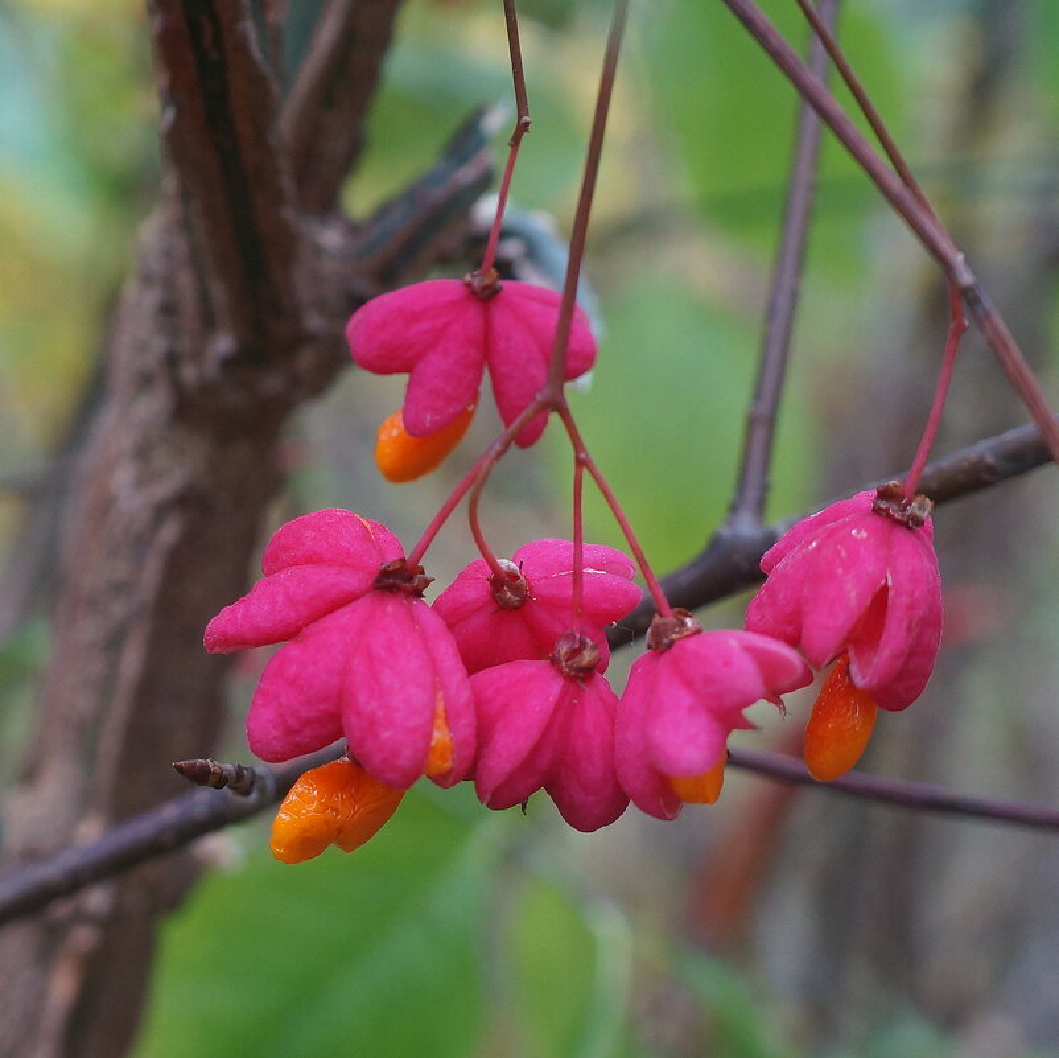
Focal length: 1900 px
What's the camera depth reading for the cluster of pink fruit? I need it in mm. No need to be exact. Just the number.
110

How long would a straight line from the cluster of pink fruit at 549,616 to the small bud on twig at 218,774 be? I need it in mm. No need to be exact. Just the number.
22

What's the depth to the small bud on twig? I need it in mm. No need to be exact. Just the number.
99

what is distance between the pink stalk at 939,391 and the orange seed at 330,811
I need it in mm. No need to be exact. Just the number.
40

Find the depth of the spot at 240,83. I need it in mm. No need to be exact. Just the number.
119

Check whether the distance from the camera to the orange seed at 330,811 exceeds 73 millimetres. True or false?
true

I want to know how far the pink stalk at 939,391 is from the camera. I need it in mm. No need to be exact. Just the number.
103

